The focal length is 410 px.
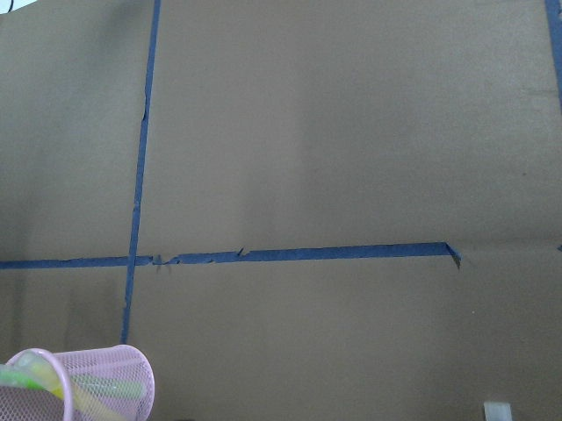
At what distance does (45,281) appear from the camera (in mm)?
472

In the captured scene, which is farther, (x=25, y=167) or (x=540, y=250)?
(x=25, y=167)

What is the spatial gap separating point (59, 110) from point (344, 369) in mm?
478

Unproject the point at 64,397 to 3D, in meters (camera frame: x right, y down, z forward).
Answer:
(-0.161, 0.140, 0.300)

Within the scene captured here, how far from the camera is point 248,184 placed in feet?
1.278

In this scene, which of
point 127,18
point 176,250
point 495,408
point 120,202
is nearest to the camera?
point 495,408

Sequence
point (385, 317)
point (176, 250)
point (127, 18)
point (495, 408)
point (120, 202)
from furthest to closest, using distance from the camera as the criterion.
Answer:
point (127, 18)
point (120, 202)
point (176, 250)
point (385, 317)
point (495, 408)

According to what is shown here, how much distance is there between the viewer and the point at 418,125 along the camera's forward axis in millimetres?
336

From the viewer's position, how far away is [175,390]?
0.372 metres

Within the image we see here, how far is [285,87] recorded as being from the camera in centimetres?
39.8

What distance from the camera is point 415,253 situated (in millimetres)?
315

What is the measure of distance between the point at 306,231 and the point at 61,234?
306 mm

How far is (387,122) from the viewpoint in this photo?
34.8 centimetres

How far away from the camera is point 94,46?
1.749ft

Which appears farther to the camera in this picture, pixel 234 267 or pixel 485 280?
pixel 234 267

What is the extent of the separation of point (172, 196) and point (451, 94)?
0.922 ft

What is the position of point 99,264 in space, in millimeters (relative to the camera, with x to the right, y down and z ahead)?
(-199, 60, 444)

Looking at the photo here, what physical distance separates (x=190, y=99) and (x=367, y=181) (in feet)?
0.729

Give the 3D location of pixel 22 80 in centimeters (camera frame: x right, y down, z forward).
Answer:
(-37.4, -18.6, 58.3)

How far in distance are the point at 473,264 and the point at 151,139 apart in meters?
0.348

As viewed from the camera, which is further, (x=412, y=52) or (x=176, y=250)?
(x=176, y=250)

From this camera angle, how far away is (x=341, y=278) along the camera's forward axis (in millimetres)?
334

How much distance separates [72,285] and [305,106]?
322mm
